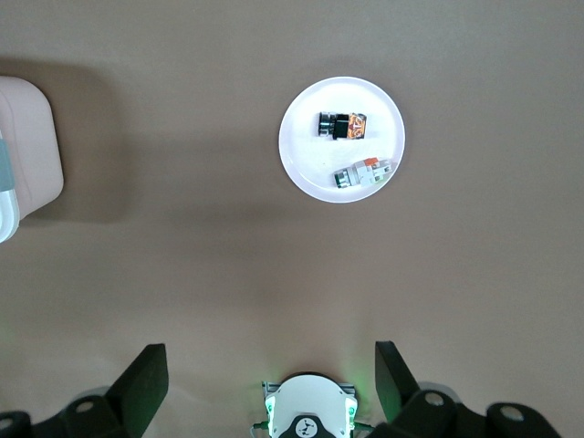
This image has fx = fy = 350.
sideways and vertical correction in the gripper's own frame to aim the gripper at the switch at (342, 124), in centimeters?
right by 8.3 / up by 15.5
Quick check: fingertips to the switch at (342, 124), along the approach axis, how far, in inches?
14.0
